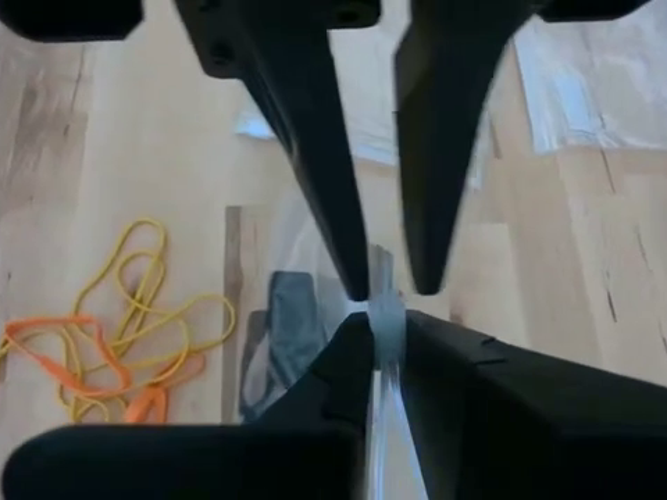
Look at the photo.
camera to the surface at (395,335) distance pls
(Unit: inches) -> 3.7 in
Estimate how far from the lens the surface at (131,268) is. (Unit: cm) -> 26.2 cm
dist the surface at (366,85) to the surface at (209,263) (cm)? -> 15.9 cm
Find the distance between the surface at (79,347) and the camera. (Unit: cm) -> 24.6 cm
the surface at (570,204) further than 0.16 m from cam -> yes
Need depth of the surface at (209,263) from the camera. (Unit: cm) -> 26.5 cm
